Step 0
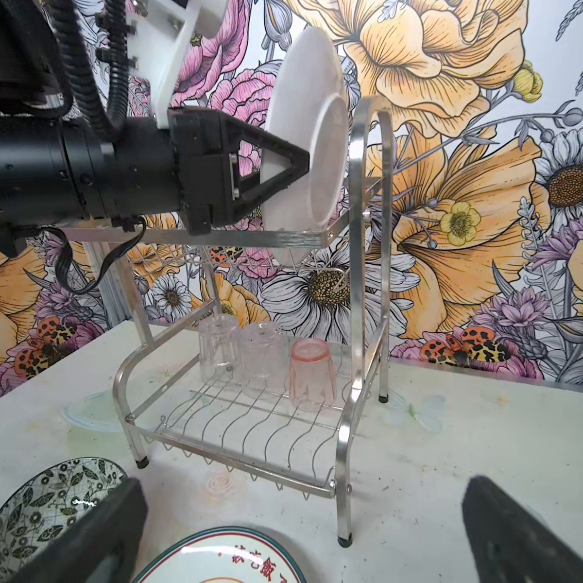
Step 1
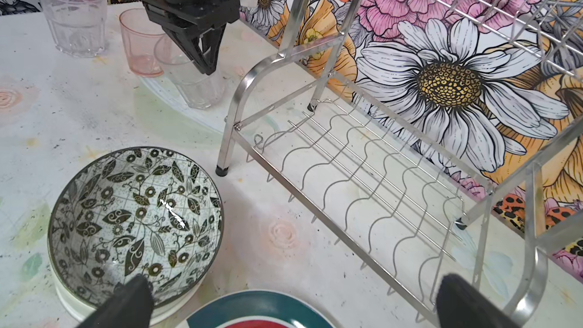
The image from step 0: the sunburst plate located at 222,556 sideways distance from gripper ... left 3.3 in
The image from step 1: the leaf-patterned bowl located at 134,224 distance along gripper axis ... 5.3 in
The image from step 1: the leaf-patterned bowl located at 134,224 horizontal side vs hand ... left
